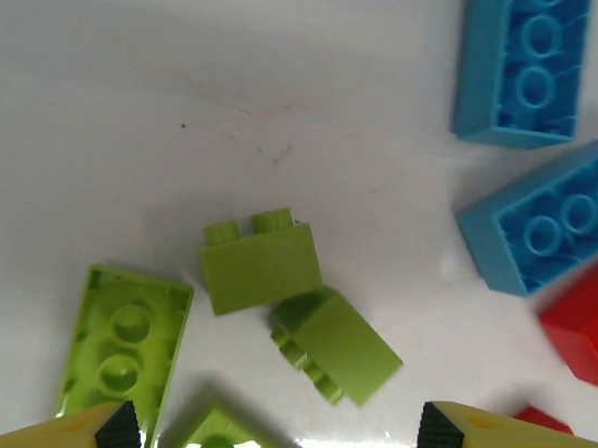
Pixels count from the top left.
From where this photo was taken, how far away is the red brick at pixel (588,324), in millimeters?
150

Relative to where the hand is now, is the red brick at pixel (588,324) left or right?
right

